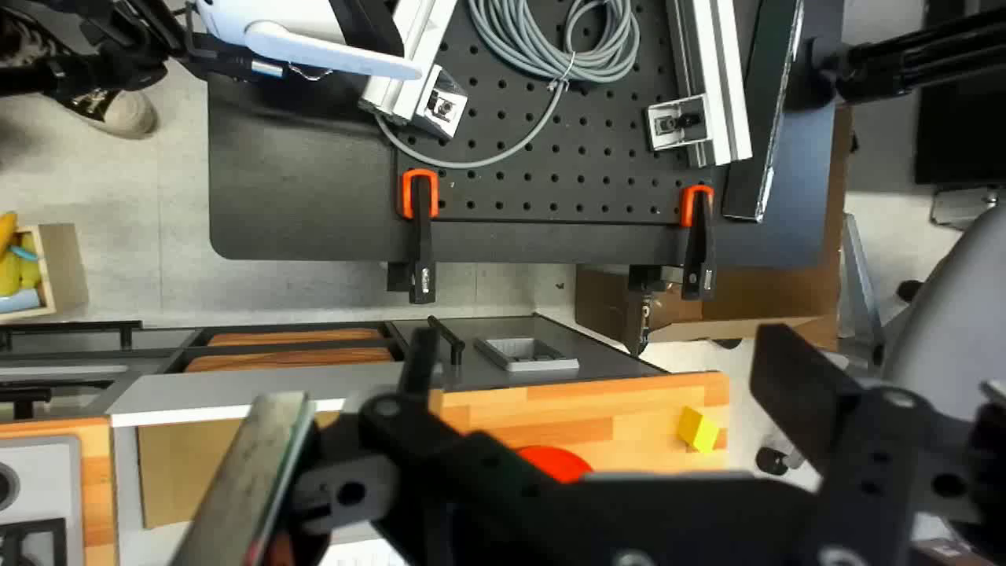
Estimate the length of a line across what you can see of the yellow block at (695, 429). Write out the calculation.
Physical size: about 5.3 cm
Edges: (680, 419), (714, 442)
Size in the image = sqrt((714 - 680)^2 + (442 - 419)^2) = 41 px
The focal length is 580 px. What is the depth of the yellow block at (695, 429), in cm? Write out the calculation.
Distance = focal length * physical size / size in the image = 580 * 5.3 / 41 = 75.0 cm
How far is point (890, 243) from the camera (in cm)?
174.0
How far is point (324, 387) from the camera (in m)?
0.720
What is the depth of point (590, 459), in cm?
72.7
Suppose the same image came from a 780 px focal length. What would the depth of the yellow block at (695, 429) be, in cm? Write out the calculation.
Distance = focal length * physical size / size in the image = 780 * 5.3 / 41 = 100.8 cm
